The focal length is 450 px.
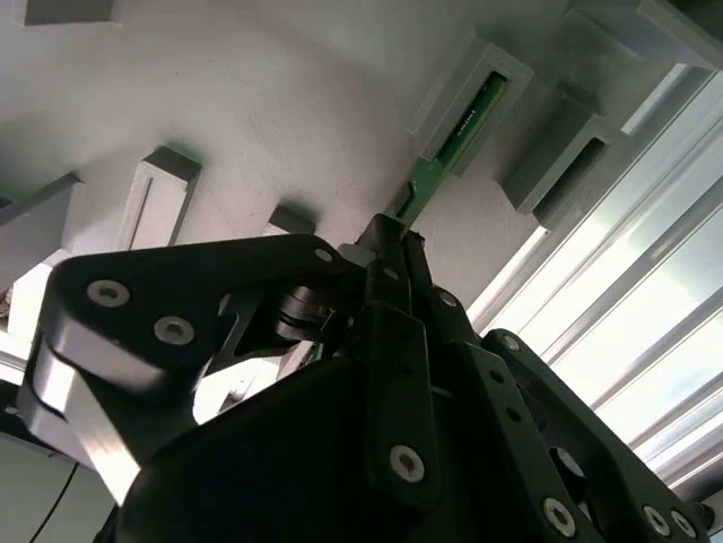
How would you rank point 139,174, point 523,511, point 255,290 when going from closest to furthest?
point 523,511
point 255,290
point 139,174

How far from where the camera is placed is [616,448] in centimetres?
9.6

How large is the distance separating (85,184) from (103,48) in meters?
0.052

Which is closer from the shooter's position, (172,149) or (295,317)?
(295,317)

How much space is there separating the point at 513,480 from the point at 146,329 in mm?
63

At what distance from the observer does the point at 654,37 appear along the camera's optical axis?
0.110m

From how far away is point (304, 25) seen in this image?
13.7 cm

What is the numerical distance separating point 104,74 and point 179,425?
0.130 m

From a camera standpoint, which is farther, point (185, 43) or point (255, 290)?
point (185, 43)

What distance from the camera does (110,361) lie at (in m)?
0.068

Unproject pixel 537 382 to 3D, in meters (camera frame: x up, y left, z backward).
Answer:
(-0.029, -0.045, -0.112)

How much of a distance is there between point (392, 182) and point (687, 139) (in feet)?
0.344

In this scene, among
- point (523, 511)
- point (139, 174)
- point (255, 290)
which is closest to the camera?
point (523, 511)

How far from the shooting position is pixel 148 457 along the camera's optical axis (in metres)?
0.064

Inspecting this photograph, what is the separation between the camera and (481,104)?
12.5 centimetres

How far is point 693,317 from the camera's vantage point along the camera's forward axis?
0.637 feet

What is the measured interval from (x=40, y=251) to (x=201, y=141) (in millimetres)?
76

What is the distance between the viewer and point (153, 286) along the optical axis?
80 millimetres

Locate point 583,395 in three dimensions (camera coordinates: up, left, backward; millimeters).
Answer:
(-64, -112, -223)

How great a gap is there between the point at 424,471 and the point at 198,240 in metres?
0.140

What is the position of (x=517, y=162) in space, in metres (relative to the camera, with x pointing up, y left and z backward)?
(0.037, -0.055, -0.155)

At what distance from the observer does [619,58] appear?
13.7 centimetres
